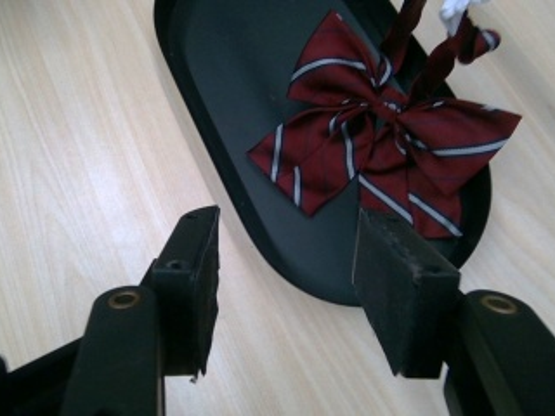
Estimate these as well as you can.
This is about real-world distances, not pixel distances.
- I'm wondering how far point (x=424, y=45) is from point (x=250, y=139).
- ~14.8 cm
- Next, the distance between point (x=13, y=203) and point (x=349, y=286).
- ~24.9 cm
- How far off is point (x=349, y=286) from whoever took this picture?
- ~24.8 cm
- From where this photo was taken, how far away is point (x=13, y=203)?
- ~26.6 cm
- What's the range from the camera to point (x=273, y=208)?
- ~26.0 cm
